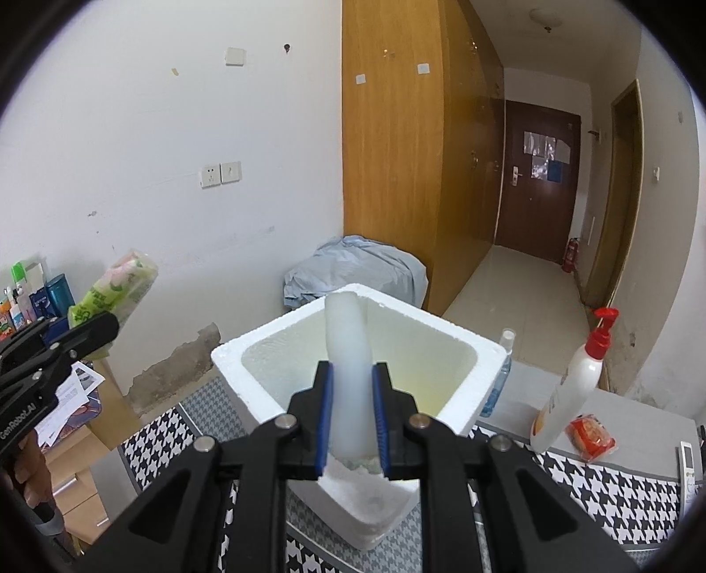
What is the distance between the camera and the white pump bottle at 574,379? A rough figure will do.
20 cm
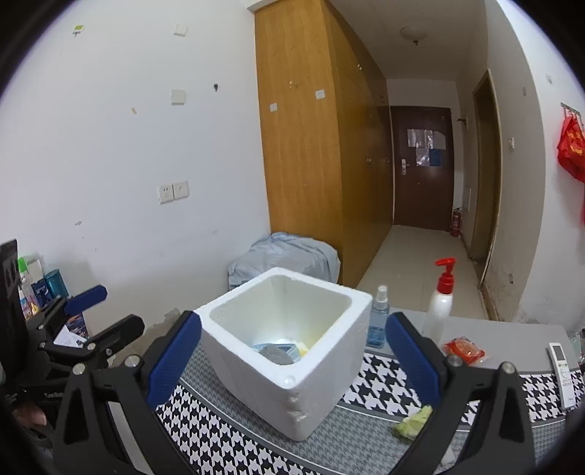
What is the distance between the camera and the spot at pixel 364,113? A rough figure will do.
164 cm
